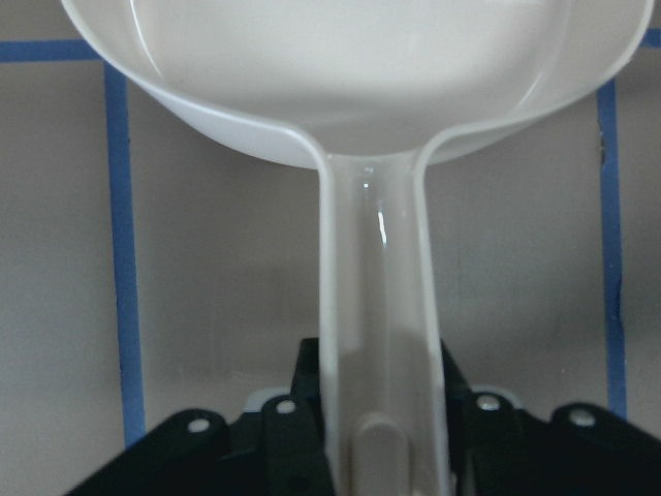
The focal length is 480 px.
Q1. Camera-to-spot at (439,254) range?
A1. Roughly 23.7 cm from the viewpoint.

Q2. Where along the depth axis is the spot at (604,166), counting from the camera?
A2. Maybe 24.2 cm.

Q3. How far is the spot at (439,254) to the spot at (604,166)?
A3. About 9.5 cm apart.

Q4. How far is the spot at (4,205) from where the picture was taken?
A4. Roughly 22.4 cm from the viewpoint.

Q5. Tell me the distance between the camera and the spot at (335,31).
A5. Somewhere near 20.8 cm.

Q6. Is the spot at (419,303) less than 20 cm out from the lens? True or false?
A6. True.

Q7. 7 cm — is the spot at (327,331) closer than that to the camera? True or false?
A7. False.

